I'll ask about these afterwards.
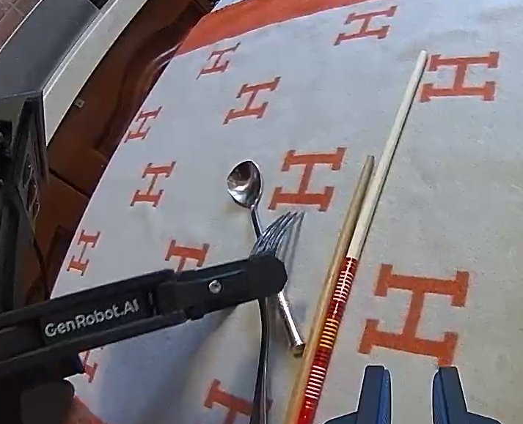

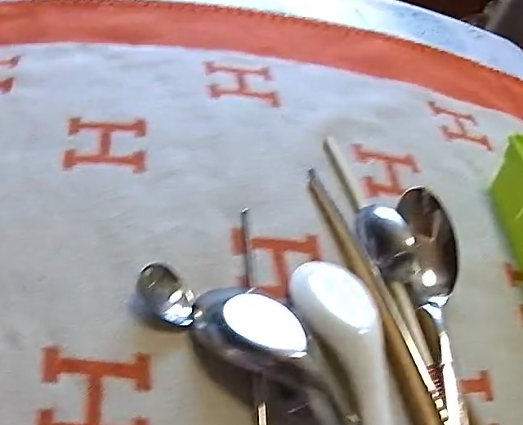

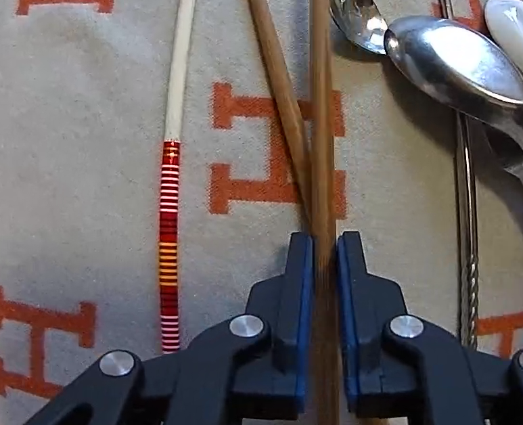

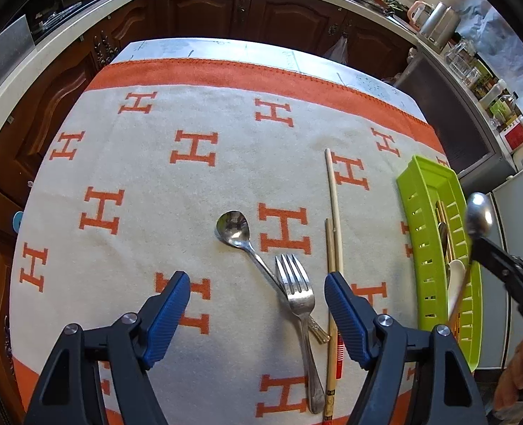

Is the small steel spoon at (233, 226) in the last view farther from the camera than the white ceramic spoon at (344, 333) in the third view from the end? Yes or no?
no
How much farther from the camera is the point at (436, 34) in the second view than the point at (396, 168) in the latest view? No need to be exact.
23cm
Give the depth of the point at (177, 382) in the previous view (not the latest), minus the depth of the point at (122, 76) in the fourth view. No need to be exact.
-17cm
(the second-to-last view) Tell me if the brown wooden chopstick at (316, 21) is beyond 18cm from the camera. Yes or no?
no
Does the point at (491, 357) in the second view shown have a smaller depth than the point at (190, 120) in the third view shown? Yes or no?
no
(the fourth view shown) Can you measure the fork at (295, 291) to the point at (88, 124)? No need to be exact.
30cm
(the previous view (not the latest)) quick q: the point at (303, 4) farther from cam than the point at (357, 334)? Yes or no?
yes
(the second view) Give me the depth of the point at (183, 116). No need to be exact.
30cm
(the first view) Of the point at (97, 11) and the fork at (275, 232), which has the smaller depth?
the fork at (275, 232)
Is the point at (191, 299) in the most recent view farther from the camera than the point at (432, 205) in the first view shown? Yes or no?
no
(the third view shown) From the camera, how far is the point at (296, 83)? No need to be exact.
14cm
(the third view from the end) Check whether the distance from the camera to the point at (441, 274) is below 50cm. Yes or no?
yes
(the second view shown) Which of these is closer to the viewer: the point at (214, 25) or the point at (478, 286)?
the point at (478, 286)
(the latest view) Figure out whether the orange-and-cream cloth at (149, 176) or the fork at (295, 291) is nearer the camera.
the fork
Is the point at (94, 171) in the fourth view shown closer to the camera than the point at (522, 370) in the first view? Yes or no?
no
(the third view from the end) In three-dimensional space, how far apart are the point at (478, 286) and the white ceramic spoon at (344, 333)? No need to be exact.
11cm
